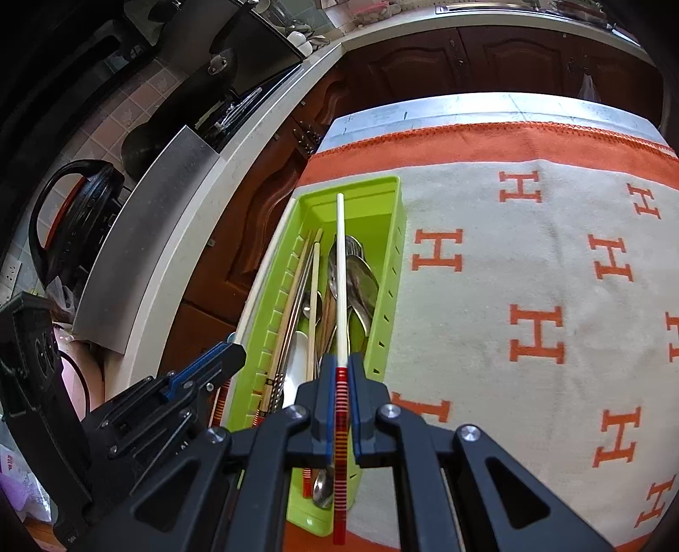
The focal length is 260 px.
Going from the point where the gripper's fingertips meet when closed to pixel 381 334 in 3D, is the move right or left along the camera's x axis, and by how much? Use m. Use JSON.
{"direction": "right", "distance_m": 0.028}

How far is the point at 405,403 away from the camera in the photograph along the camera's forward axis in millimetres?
180

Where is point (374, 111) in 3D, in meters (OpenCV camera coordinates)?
(0.062, -0.333, 0.390)

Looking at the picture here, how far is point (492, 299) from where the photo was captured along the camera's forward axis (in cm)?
17.9

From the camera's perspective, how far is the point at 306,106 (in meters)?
0.464

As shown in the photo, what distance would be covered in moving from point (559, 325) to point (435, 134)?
27.6 cm

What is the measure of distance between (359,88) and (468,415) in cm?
87.9

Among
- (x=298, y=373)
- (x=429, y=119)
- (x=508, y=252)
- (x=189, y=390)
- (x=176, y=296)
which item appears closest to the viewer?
(x=189, y=390)

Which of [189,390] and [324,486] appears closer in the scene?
[189,390]

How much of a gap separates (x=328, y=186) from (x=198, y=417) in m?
0.313

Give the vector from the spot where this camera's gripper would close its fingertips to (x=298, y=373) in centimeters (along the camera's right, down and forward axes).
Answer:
(-4.0, 3.8, 10.0)

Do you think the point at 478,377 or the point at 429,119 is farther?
the point at 429,119

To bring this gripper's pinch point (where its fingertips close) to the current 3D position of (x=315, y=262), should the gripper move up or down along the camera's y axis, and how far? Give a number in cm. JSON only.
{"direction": "up", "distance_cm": 6.6}

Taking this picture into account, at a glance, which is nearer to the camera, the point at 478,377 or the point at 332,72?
the point at 478,377

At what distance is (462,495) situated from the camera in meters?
0.050

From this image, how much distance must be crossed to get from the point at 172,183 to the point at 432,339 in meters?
0.398

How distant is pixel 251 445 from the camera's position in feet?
0.217

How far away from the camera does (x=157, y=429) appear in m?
0.088

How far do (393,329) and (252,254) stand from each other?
11.96 inches

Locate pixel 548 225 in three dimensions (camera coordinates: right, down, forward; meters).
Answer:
(0.188, -0.060, 0.173)

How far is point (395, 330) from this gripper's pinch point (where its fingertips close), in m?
0.092

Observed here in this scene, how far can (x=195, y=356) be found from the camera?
0.334 m

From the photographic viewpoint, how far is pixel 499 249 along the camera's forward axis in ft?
0.626

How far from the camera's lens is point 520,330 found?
159 millimetres

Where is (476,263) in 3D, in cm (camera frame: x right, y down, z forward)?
(11.5, -2.5, 19.7)

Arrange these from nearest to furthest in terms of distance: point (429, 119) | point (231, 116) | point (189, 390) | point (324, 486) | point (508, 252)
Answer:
point (189, 390), point (324, 486), point (508, 252), point (429, 119), point (231, 116)

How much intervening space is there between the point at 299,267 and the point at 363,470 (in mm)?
201
